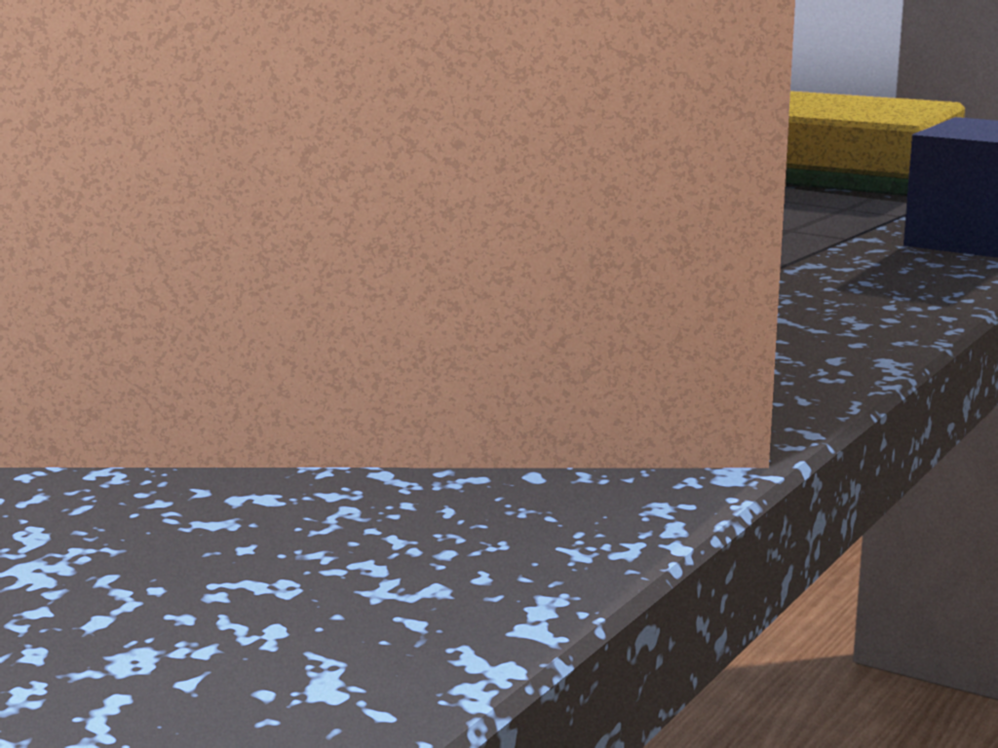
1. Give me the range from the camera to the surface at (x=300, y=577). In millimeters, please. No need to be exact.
268 millimetres
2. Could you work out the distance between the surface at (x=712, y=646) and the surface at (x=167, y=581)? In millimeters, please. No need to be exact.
96 millimetres
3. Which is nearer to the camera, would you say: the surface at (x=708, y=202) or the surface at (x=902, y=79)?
the surface at (x=708, y=202)
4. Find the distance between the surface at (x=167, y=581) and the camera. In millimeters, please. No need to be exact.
266 millimetres
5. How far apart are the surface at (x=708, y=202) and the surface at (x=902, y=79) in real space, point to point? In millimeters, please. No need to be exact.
1770 millimetres
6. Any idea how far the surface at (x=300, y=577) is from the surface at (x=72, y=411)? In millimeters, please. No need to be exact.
71 millimetres
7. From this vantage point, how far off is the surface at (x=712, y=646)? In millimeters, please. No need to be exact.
289 millimetres
